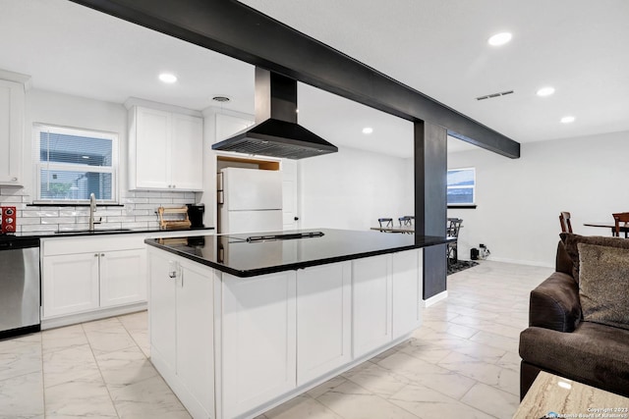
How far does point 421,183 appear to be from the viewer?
3758 mm

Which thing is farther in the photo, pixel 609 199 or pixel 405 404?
pixel 609 199

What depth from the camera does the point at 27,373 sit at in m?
2.31

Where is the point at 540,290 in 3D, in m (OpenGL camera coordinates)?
(1.31, -0.47, -1.92)

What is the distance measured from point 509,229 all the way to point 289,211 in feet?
15.0

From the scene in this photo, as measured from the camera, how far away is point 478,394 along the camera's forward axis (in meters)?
2.05

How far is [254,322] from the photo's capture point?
1708mm

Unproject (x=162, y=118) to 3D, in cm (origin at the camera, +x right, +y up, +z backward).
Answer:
(-186, 112, -406)

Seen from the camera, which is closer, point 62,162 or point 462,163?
point 62,162

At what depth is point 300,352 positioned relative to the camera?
1.92 meters

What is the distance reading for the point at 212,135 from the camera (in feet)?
13.9

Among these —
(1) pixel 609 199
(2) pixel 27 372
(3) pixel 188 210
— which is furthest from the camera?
(1) pixel 609 199

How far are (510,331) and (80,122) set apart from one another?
5061 mm

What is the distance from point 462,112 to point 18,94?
4.96 meters

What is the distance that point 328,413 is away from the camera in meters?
1.86

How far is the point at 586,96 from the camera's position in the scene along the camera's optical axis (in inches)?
150

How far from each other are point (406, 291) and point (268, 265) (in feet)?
5.15

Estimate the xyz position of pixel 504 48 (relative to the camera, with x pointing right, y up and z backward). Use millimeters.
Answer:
(1516, 1285, -2643)

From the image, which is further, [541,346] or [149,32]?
[149,32]

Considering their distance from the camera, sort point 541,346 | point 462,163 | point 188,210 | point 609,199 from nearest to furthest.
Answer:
point 541,346
point 188,210
point 609,199
point 462,163

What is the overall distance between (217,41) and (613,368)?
2609mm

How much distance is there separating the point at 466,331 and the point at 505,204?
4.73 meters

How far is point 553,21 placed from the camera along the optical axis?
2.25 metres
